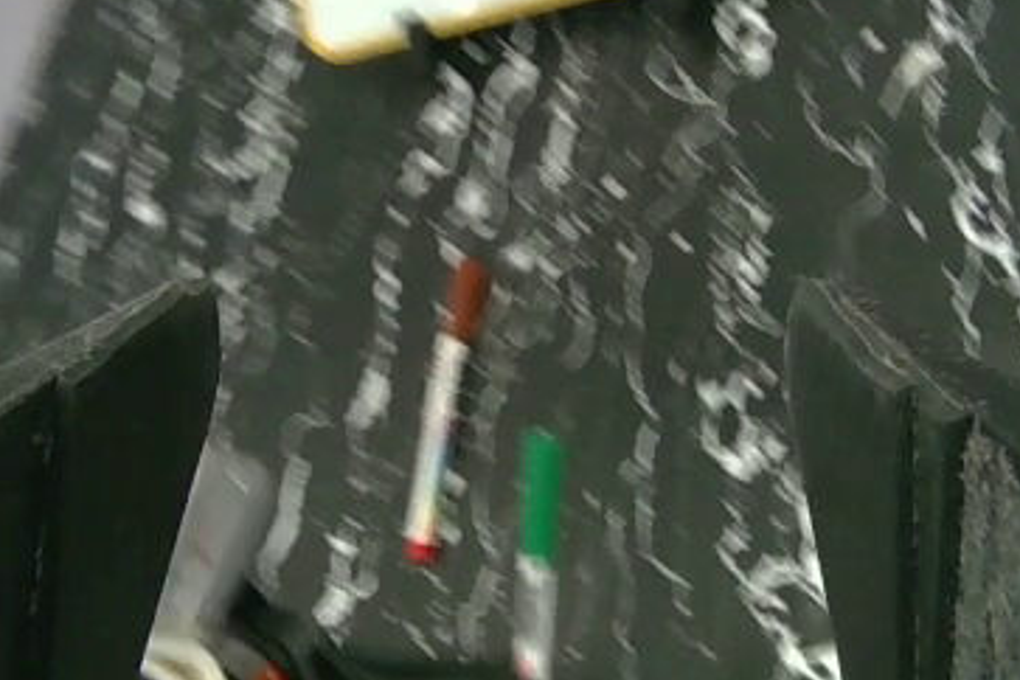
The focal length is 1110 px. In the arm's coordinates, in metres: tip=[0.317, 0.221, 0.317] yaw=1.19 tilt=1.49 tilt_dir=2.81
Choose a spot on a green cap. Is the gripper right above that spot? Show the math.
Green cap: pixel (543, 453)
Spot straight below the gripper: (964, 660)
Offset right in the image ~ -0.158 m
Offset up in the image ~ 0.101 m
Image right, in the arm's axes = (cos(yaw), sin(yaw)) = (cos(1.19), sin(1.19)) = (0.372, 0.928)
Image up, in the arm's axes = (-sin(yaw), cos(yaw)) = (-0.928, 0.372)
Move = offset right * image right + offset up * image up = -0.158 * (0.372, 0.928) + 0.101 * (-0.928, 0.372) = (-0.153, -0.109) m
Target = tip + move = (0.317, 0.221) + (-0.153, -0.109) = (0.164, 0.112) m
Length of the move = sqrt((-0.153)**2 + (-0.109)**2) = 0.188 m
Lined up (within 0.02 m)? 0.188 >= 0.02, so no
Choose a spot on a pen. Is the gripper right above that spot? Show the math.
Pen: pixel (467, 290)
Spot straight below the gripper: (964, 660)
Offset right in the image ~ -0.192 m
Offset up in the image ~ 0.185 m
Image right, in the arm's axes = (cos(yaw), sin(yaw)) = (cos(1.19), sin(1.19)) = (0.372, 0.928)
Image up, in the arm's axes = (-sin(yaw), cos(yaw)) = (-0.928, 0.372)
Move = offset right * image right + offset up * image up = -0.192 * (0.372, 0.928) + 0.185 * (-0.928, 0.372) = (-0.243, -0.109) m
Target = tip + move = (0.317, 0.221) + (-0.243, -0.109) = (0.074, 0.112) m
Length of the move = sqrt((-0.243)**2 + (-0.109)**2) = 0.266 m
Lined up (within 0.02 m)? 0.266 >= 0.02, so no
